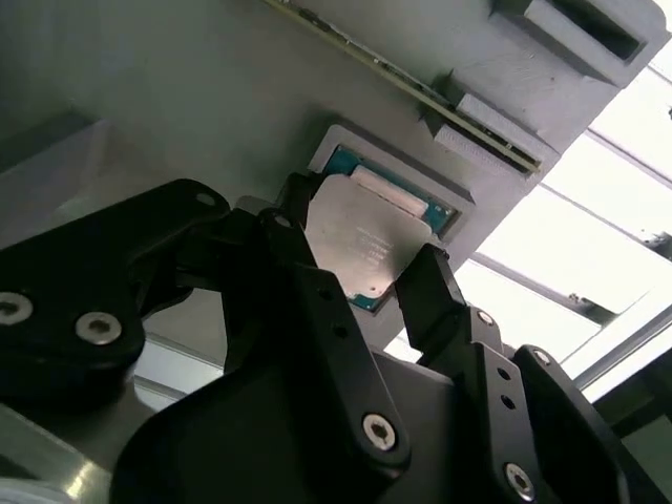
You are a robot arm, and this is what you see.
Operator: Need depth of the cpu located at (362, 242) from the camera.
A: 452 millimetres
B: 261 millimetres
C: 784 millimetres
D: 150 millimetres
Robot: D: 150 millimetres
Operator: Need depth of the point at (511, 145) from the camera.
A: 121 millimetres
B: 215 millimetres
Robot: A: 121 millimetres
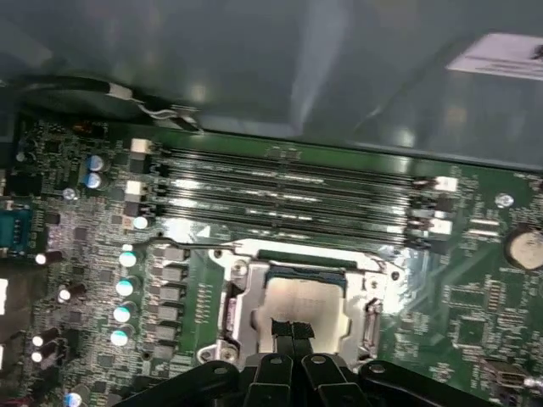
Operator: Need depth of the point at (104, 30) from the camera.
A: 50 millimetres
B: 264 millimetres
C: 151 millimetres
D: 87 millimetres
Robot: D: 87 millimetres
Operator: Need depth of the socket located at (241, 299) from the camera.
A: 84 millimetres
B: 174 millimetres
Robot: B: 174 millimetres
